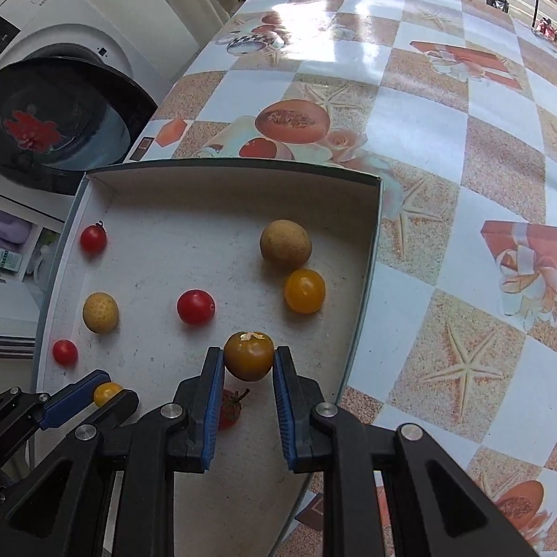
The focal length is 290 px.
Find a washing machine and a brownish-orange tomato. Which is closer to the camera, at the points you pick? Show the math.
Washing machine: at (59, 107), depth ≈ 35.3 cm
Brownish-orange tomato: at (248, 355), depth ≈ 11.3 cm
Comparison: 11.3 < 35.3
Closer: brownish-orange tomato
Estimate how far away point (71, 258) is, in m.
0.193
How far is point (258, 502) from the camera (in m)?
0.128
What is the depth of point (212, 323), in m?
0.158
